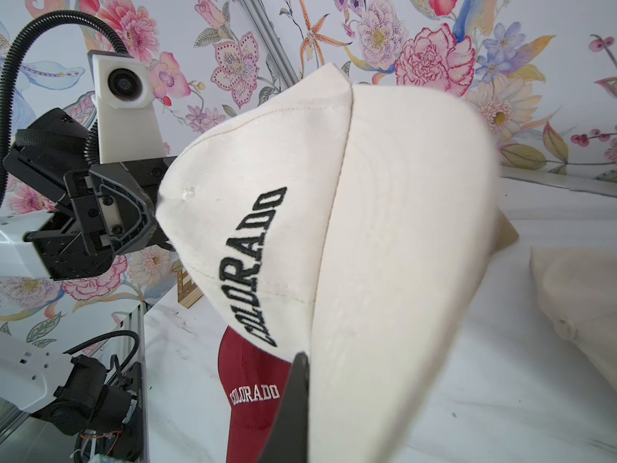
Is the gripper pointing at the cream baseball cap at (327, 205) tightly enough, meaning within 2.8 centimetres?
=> no
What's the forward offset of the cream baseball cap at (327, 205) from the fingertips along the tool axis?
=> about 3.1 centimetres
